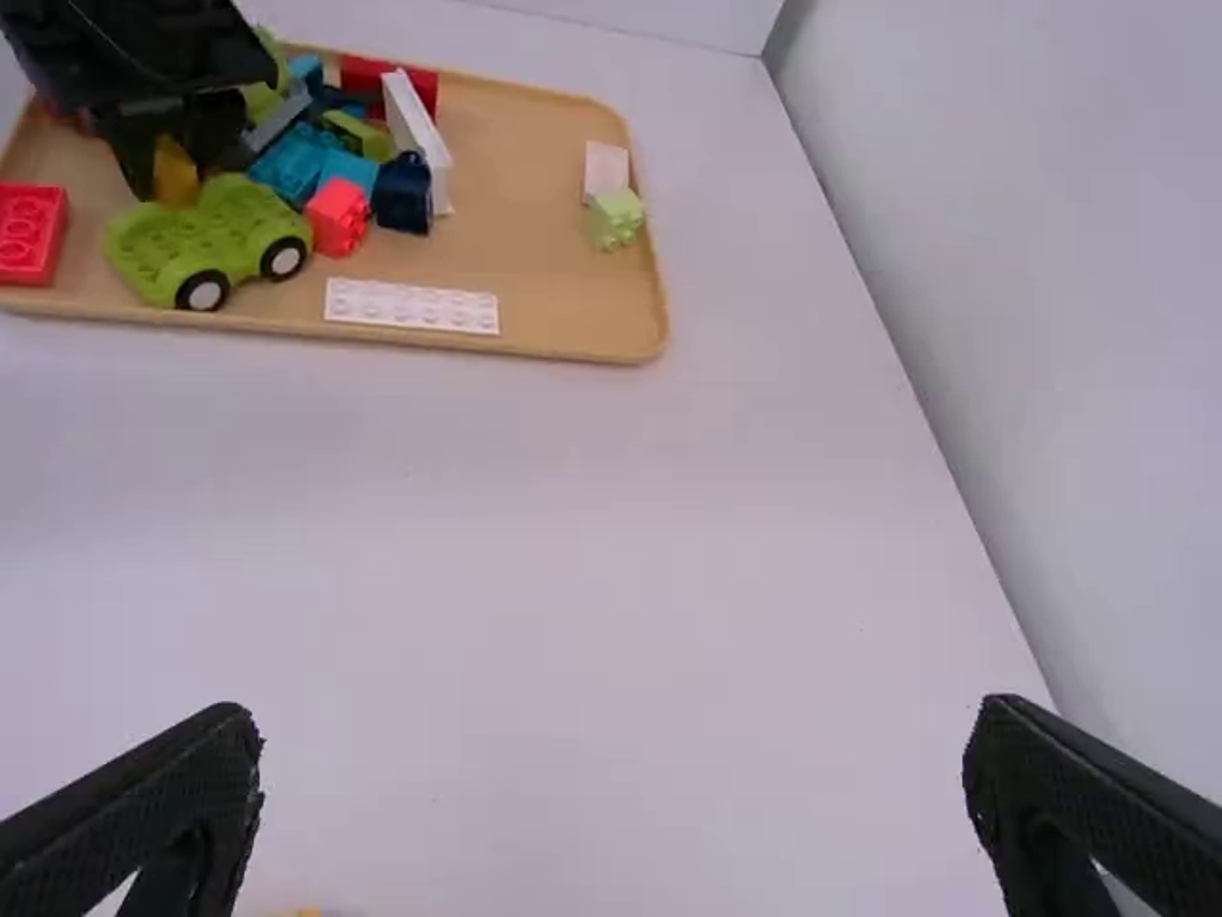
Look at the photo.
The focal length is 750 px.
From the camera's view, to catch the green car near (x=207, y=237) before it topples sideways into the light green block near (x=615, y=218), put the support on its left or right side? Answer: right
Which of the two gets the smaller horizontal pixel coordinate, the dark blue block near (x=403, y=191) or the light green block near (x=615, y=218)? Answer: the dark blue block
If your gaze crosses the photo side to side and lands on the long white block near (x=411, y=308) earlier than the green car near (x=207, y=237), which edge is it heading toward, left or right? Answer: left
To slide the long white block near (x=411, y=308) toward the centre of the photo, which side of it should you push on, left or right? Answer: left
